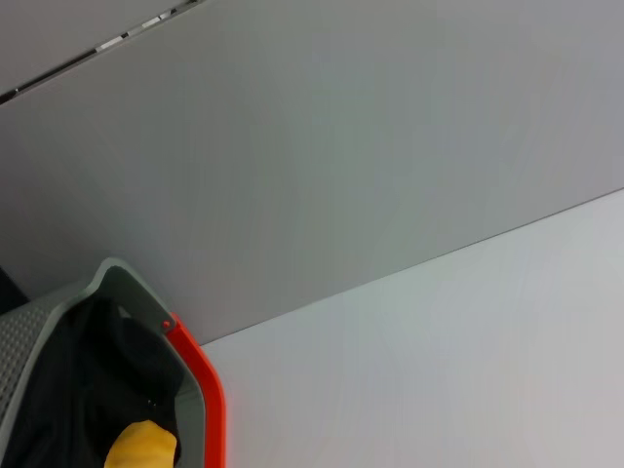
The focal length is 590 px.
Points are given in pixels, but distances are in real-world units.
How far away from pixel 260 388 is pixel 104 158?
326 millimetres

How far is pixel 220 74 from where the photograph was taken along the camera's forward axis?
24.37 inches

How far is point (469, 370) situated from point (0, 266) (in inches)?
22.59

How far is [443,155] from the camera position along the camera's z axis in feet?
2.21

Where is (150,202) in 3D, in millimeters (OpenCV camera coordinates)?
(-197, -40, 695)

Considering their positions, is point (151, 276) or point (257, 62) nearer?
point (257, 62)

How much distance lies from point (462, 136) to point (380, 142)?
0.299ft

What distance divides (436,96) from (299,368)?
1.163 feet

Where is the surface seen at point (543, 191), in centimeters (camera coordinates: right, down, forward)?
(26.5, -5.3, 70.0)

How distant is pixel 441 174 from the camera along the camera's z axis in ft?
2.25

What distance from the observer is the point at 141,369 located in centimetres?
55.8

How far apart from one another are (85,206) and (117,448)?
0.909 ft

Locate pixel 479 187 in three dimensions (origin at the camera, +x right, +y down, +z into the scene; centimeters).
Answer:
(18.9, -5.8, 69.6)

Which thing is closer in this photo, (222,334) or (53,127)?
(53,127)

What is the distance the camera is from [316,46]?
0.61 metres

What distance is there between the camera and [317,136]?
0.66 m

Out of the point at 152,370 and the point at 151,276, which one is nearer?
the point at 152,370

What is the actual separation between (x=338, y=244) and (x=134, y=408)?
1.004ft

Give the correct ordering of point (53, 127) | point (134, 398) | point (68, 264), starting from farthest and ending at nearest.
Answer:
point (68, 264) > point (53, 127) > point (134, 398)

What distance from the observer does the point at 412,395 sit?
62.8 centimetres

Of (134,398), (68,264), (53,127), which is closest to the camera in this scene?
(134,398)

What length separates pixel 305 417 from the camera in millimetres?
667

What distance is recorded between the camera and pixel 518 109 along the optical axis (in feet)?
2.12
